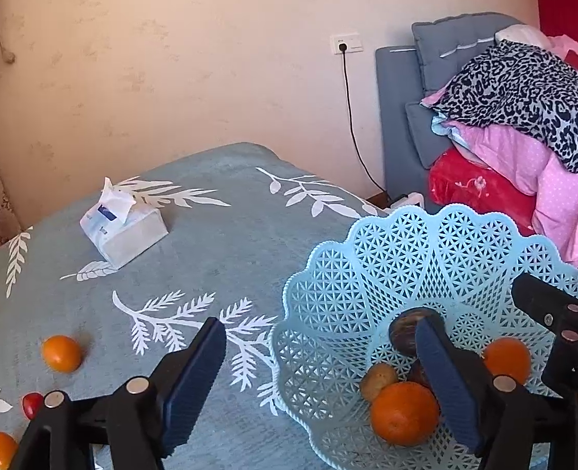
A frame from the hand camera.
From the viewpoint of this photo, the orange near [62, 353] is 230mm away.
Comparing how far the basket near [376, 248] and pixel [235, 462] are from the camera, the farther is the basket near [376, 248].
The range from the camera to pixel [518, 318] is 187mm.
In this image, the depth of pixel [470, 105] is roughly 1156mm.
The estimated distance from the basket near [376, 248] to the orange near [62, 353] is 309mm.
